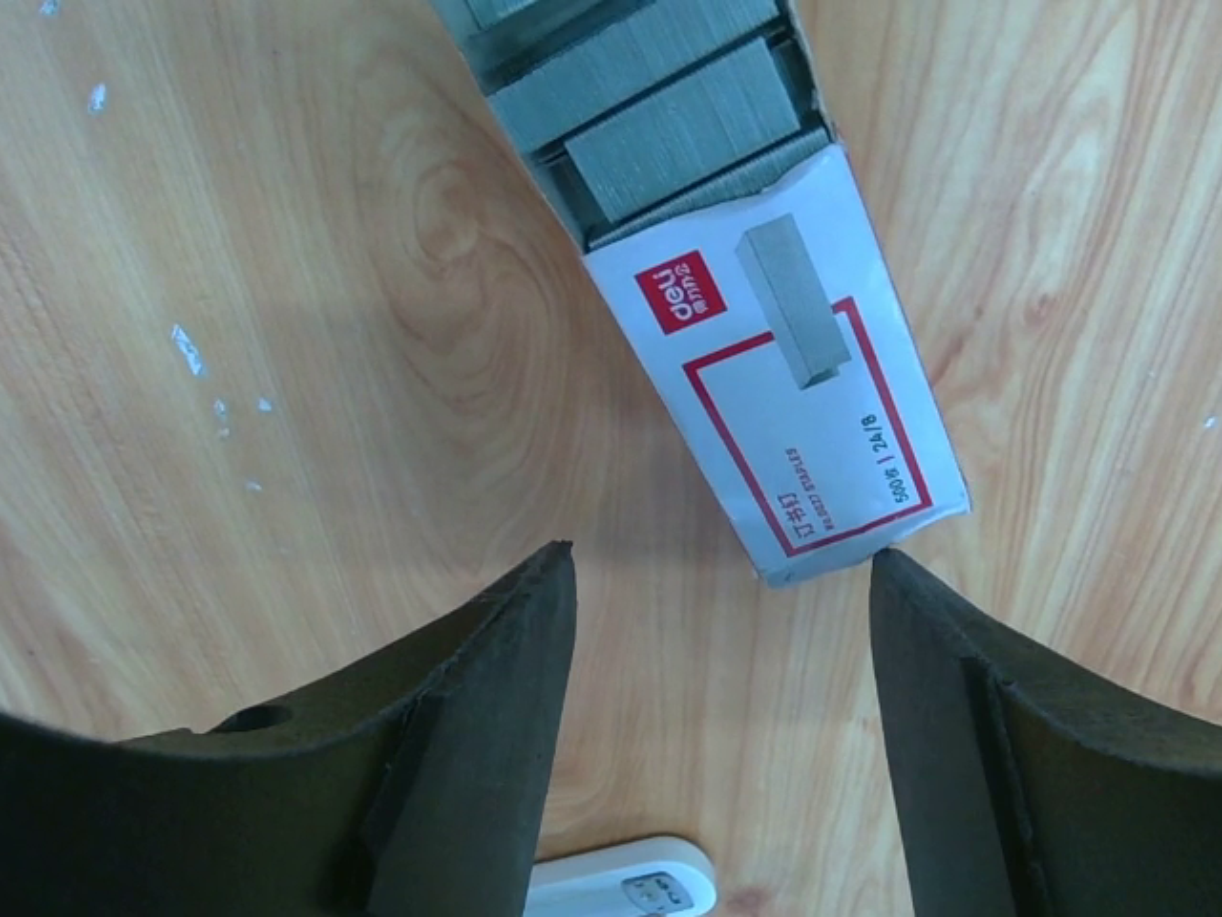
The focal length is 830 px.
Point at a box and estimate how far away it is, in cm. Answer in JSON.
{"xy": [655, 100], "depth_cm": 10.3}
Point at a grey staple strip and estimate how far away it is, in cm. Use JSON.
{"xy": [772, 253], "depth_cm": 11.2}
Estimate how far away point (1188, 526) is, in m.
0.158
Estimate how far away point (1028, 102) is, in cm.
11.4
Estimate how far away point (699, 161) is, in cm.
10.6
